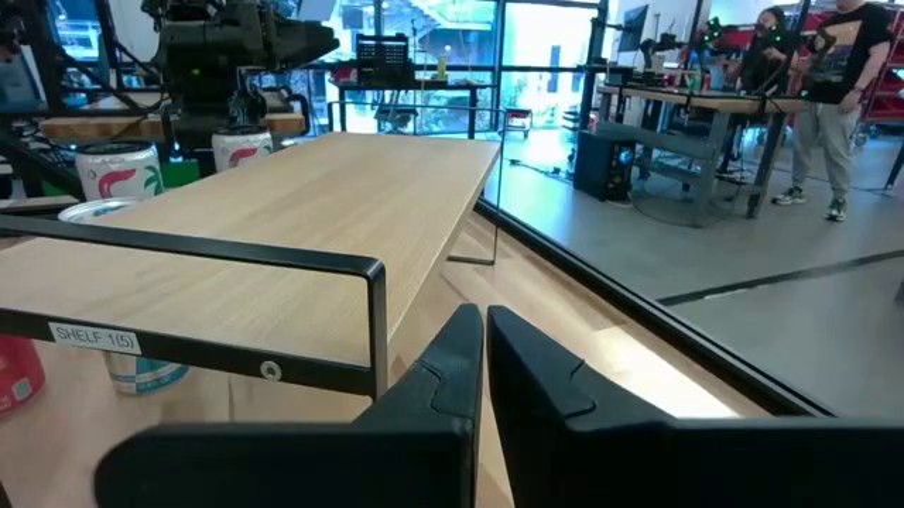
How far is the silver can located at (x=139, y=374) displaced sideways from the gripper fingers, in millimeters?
left 227 mm
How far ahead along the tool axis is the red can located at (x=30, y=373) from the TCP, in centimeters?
17.1 cm
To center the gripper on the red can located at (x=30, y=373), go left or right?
left
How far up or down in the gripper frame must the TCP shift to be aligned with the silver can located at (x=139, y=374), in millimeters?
down 139 mm
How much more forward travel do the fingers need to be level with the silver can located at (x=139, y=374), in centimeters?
17.0 cm
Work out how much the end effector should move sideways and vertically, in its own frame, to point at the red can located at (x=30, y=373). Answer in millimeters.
left 304 mm; down 138 mm
